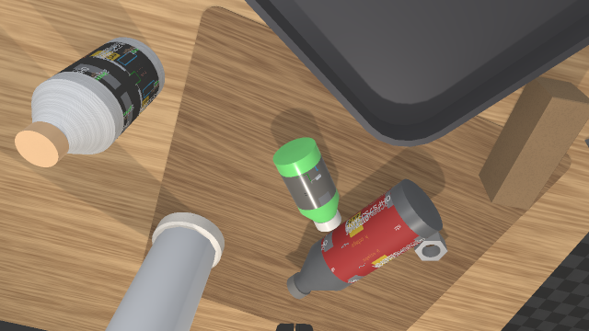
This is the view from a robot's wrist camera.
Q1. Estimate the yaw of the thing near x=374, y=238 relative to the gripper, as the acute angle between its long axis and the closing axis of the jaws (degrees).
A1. 49

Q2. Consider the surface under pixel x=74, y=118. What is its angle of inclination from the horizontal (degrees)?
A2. 56

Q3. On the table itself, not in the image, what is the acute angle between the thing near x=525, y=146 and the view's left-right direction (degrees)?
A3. 81

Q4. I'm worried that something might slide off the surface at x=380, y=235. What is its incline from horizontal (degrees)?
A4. 30

